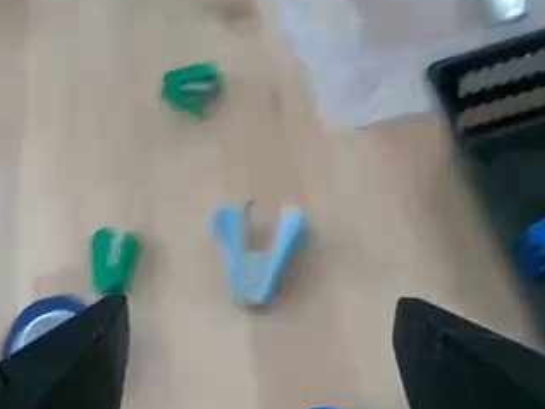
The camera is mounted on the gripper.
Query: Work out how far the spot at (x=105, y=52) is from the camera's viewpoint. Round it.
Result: 0.42 m
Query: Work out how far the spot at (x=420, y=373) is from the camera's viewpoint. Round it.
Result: 0.10 m
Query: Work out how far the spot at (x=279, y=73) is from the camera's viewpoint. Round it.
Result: 0.37 m
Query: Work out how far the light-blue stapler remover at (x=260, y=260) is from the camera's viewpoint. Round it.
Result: 0.29 m
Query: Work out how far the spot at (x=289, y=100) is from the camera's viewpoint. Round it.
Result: 0.36 m
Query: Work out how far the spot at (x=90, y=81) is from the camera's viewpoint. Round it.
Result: 0.41 m
